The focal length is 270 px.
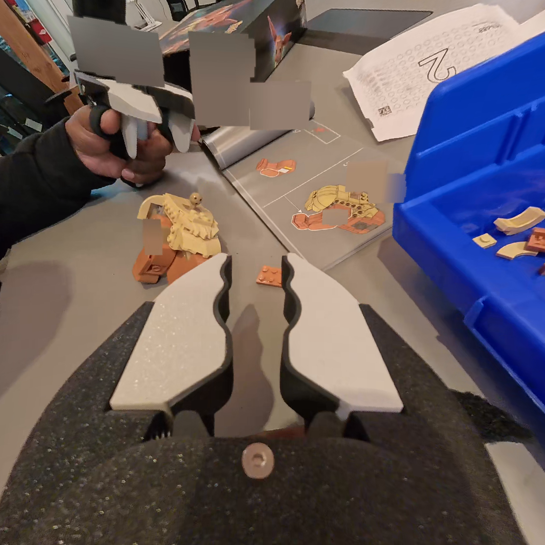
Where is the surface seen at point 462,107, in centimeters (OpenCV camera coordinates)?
(7.9, -7.0, 11.9)

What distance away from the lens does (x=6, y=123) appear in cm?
225.8

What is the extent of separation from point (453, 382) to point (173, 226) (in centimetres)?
19.8

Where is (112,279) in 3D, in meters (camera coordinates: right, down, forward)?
(-0.163, 0.007, 0.259)

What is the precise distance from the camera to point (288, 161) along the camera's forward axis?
288 mm

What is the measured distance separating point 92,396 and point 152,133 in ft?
1.042

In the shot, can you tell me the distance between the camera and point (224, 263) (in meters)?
0.114

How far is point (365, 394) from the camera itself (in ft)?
0.219

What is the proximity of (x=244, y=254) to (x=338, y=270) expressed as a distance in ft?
0.268

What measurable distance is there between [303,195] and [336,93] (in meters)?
0.196

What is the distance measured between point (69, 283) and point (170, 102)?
0.217m

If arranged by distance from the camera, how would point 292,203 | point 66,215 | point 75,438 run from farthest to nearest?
1. point 66,215
2. point 292,203
3. point 75,438

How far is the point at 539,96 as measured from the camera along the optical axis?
0.416 ft

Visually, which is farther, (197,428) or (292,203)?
(292,203)

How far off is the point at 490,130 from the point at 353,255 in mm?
98

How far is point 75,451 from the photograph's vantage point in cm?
5.1

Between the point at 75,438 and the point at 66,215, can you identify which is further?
the point at 66,215

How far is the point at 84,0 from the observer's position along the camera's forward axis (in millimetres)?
242

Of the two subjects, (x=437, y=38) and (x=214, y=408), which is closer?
(x=214, y=408)

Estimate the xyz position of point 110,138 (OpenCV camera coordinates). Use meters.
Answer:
(-0.168, -0.137, 0.267)

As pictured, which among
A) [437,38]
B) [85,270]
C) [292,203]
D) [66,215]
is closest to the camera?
[292,203]

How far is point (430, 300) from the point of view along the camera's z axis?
169 mm

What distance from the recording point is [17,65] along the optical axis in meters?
1.747
